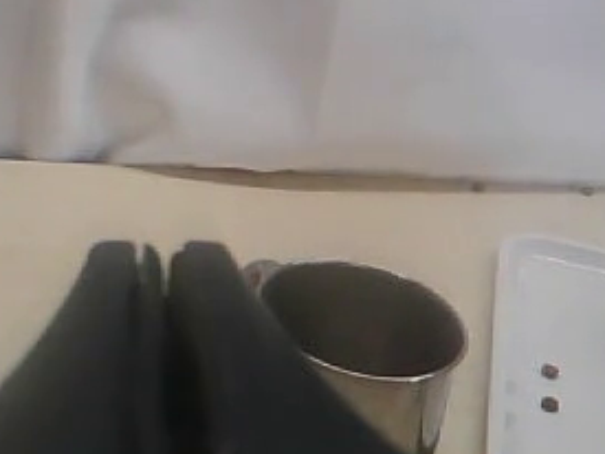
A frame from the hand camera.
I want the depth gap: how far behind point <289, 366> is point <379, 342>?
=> 37.9 cm.
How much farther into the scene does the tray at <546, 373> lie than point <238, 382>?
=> 48.1 cm.
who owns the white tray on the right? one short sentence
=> Can't tell who owns it from the photo.
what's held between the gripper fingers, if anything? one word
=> Nothing
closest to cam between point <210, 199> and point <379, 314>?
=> Point <379, 314>.
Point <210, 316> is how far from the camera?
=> 9.8 cm.
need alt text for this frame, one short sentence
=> Dark gripper fingers in front of a shiny metal cup, with a white tray to the right.
